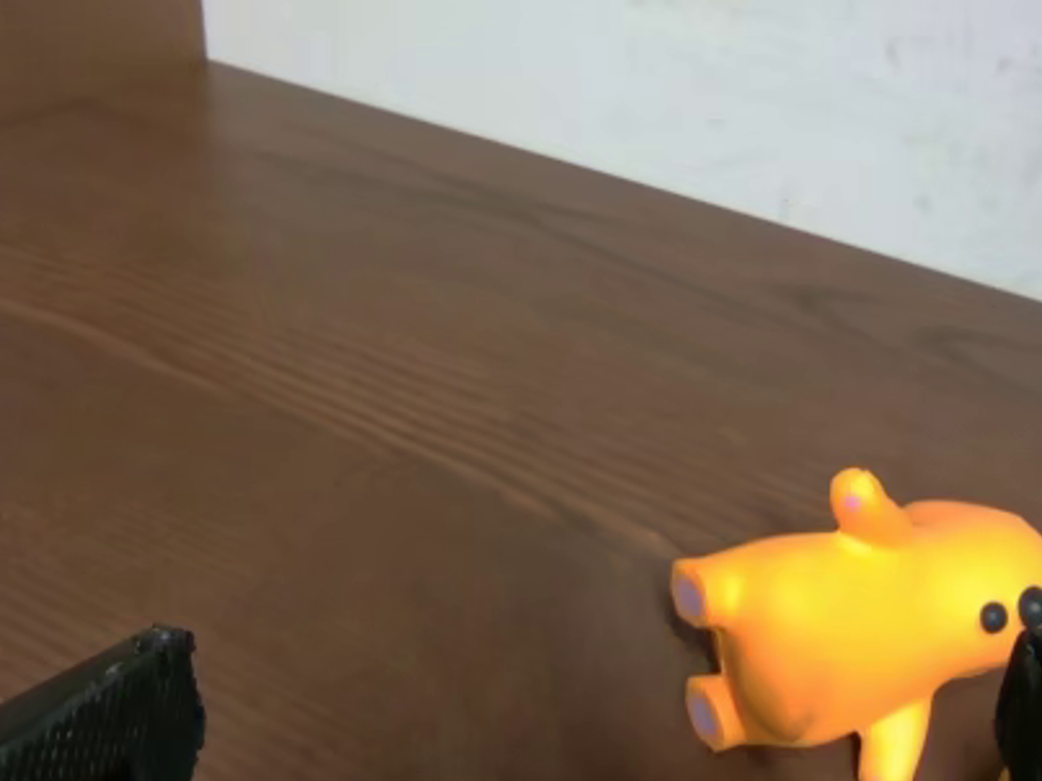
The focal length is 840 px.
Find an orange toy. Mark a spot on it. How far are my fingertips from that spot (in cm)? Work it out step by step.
Where the fingertips would meet: at (580, 676), depth ≈ 9.5 cm
Orange toy: at (867, 611), depth ≈ 24.5 cm
Forward = object depth − fingertip depth = 24.5 − 9.5 = 15.0 cm
Right of the fingertips ≈ 8.2 cm
Down from the fingertips ≈ 3.4 cm
Straight-line distance = √(forward² + right² + down²) = √(15.0² + 8.2² + 3.4²) = 17.4 cm
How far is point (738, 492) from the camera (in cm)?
37.2
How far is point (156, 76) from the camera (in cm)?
65.6
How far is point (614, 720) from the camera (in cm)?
27.3
